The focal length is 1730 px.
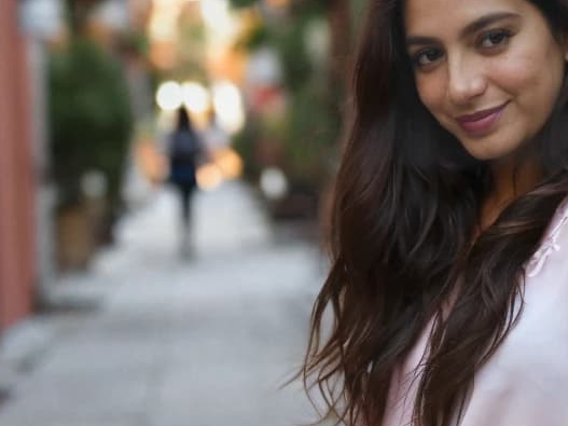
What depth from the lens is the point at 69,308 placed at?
53.4 feet

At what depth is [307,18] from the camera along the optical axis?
24054mm

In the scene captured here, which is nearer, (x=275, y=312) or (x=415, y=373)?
(x=415, y=373)

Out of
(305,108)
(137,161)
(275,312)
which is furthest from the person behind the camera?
(137,161)

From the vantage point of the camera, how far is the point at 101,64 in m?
18.1

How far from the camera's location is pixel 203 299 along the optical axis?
16881 millimetres

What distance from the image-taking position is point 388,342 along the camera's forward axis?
209cm

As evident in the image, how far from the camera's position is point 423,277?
2113 mm

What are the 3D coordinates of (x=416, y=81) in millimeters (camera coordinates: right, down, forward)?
(162, -160, 2112)

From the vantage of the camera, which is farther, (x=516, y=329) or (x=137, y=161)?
(x=137, y=161)

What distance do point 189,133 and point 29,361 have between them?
1063 cm

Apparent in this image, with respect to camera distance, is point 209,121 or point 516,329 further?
point 209,121

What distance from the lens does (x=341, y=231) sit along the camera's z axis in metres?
2.21

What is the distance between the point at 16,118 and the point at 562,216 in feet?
46.6

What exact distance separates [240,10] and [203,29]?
5009 cm

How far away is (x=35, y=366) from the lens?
12.3 metres

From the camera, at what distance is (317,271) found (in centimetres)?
1766

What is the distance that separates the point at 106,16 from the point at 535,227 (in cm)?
3237

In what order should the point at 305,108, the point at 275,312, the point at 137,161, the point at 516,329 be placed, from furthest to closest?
the point at 137,161, the point at 305,108, the point at 275,312, the point at 516,329

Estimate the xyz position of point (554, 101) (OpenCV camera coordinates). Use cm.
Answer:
(31, -13, 200)

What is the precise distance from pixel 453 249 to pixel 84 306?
47.4ft

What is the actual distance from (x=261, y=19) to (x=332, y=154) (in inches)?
373

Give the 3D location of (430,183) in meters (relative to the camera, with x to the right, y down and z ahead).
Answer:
(0.18, -0.04, 2.16)
